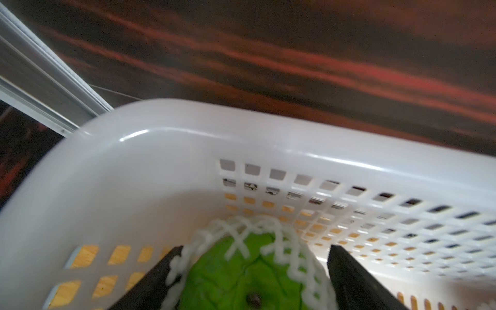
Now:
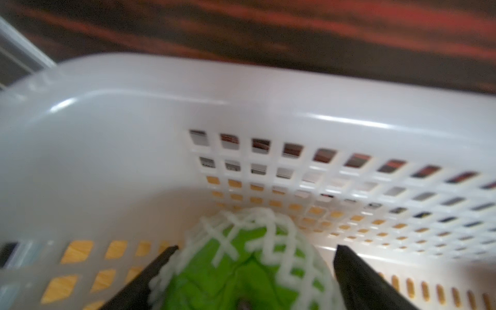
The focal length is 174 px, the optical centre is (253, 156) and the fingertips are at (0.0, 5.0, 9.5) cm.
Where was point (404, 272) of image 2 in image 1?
[395, 286]
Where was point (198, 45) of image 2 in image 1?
[219, 79]
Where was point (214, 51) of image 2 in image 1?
[232, 84]
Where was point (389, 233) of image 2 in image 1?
[382, 250]
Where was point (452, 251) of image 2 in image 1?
[438, 269]
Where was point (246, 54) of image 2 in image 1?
[260, 90]
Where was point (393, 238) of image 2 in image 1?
[385, 254]
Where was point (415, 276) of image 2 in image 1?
[405, 290]
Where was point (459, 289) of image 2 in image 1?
[444, 304]
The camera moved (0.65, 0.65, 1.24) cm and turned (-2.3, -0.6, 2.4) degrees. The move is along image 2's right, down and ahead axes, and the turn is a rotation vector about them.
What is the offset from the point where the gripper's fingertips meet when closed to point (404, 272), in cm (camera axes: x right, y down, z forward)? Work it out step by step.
Match in image 1: (395, 286)
Lens distortion: small
With the camera's turn undone = (395, 286) rotated by (2.3, 0.6, -2.4) degrees = (399, 271)
Disparity in x = 399 − 404 = -5 px, too small to triangulate
Estimated depth ≈ 11.7 cm
Right of the camera ≈ 10.1 cm
Down from the camera ≈ 7.3 cm
Offset = (right, down, depth) − fingertips = (10.1, 7.3, 11.7) − (0.0, 5.0, 9.5) = (10.1, 2.3, 2.2) cm
Would the fingertips close on that exact spot? no
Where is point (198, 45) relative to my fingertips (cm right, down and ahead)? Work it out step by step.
Match in image 1: (219, 79)
Lens distortion: small
With the camera's turn undone = (219, 79) rotated by (2.3, 0.6, -2.4) degrees = (217, 72)
Disparity in y = 72 − 45 = 27 px
Pixels from centre = 72 − 156 = -84 px
Depth = (focal length × move down − pixels from centre × move ahead) ÷ disparity = (174 × 0.65 − (-84) × 1.24) ÷ 27 = (113.1 − (-104.16)) ÷ 27 = 217.26 ÷ 27 = 8.0 cm
Right of the camera ≈ -2.6 cm
Down from the camera ≈ -4.8 cm
Offset = (right, down, depth) − fingertips = (-2.6, -4.8, 8.0) − (0.0, 5.0, 9.5) = (-2.6, -9.8, -1.5) cm
Would the fingertips close on that exact spot? no
